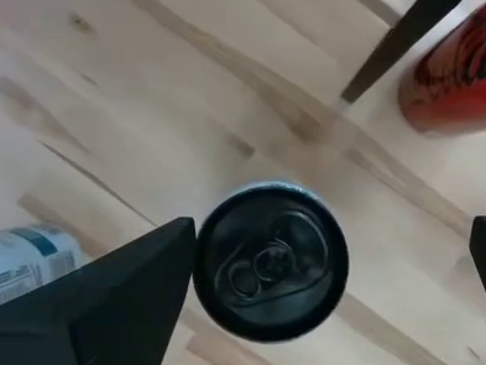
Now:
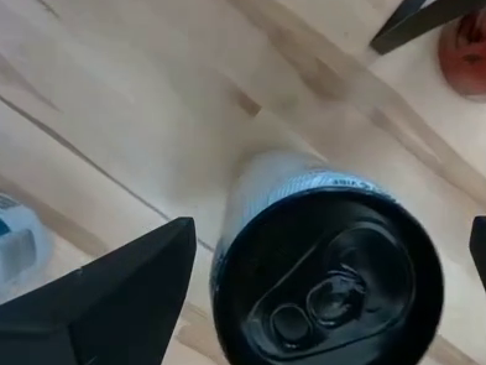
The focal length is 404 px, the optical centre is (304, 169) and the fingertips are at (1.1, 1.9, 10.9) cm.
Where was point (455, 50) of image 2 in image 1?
[407, 97]
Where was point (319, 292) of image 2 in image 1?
[261, 257]
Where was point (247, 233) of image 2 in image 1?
[212, 219]
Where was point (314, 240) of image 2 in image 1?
[257, 223]
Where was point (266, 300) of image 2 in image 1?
[227, 264]
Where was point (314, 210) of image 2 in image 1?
[257, 203]
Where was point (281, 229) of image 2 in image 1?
[235, 216]
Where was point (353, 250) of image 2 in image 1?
[284, 229]
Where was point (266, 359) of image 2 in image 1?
[230, 307]
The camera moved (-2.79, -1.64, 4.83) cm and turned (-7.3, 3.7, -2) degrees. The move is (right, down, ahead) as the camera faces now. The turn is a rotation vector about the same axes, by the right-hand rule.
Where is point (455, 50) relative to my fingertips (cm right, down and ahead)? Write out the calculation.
In image 1: (407, 97)
Lens distortion: small
Corrected for the turn = (407, 97) rotated by (7.3, -3.7, 2) degrees = (386, 47)
Disparity in x = 386 - 455 = -69 px
Pixels from centre = 386 - 304 = 82 px
Depth = (focal length * move right - pixels from centre * move ahead) / disparity = (404 * (-2.79) - 82 * 4.83) / (-69) = (-1127.16 - 396.06) / (-69) = -1523.22 / (-69) = 22.1 cm
Right of the camera = (x - centre x) * depth / focal length = (455 - 304) * 22.1 / 404 = 8.3 cm
Down from the camera = (y - centre y) * depth / focal length = (50 - 169) * 22.1 / 404 = -6.5 cm
From the fingertips = (right, down, depth) - fingertips = (8.3, -6.5, 22.1) - (1.1, 1.9, 10.9) = (7.2, -8.4, 11.2) cm
Between the fingers? no
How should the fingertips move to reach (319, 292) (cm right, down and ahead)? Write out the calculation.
In image 1: (261, 257)
Lens distortion: small
Corrected for the turn = (261, 257) rotated by (7.3, -3.7, 2) degrees = (233, 203)
Disparity in y = 203 - 292 = -89 px
Pixels from centre = 203 - 169 = 34 px
Depth = (focal length * move down - pixels from centre * move ahead) / disparity = (404 * (-1.64) - 34 * 4.83) / (-89) = (-662.56 - 164.22) / (-89) = -826.78 / (-89) = 9.3 cm
Right of the camera = (x - centre x) * depth / focal length = (319 - 304) * 9.3 / 404 = 0.3 cm
Down from the camera = (y - centre y) * depth / focal length = (292 - 169) * 9.3 / 404 = 2.8 cm
From the fingertips = (right, down, depth) - fingertips = (0.3, 2.8, 9.3) - (1.1, 1.9, 10.9) = (-0.8, 0.9, -1.6) cm
Between the fingers? yes
